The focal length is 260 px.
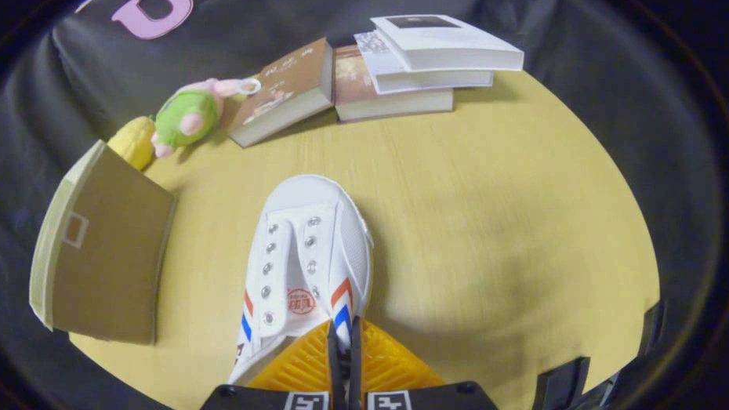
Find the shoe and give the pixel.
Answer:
(309, 263)

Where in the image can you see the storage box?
(103,255)

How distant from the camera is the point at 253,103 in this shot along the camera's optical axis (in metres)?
0.358

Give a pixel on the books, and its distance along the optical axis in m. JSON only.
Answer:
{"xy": [389, 67], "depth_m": 0.293}

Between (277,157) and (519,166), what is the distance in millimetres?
315

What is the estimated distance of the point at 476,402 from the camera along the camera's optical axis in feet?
0.168

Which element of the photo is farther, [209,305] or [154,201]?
[154,201]

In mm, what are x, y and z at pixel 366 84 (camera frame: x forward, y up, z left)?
(338, 202, -6)

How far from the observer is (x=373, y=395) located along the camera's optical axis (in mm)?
61

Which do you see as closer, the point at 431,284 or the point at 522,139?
the point at 431,284

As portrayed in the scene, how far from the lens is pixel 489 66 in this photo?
0.834 ft

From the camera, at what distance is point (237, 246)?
27.8 centimetres

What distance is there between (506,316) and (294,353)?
0.637 ft

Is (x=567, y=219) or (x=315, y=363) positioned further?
(x=567, y=219)

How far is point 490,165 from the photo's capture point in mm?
275

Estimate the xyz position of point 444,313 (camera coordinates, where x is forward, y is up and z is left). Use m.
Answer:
(0.204, -0.110, -0.073)

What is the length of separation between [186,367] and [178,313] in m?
0.085

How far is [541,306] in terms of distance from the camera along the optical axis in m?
0.187

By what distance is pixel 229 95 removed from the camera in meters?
0.390

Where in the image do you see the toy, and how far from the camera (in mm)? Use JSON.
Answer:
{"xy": [189, 115], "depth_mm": 328}

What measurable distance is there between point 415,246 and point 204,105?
16.58 inches

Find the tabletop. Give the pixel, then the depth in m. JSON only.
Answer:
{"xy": [506, 231], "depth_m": 0.234}
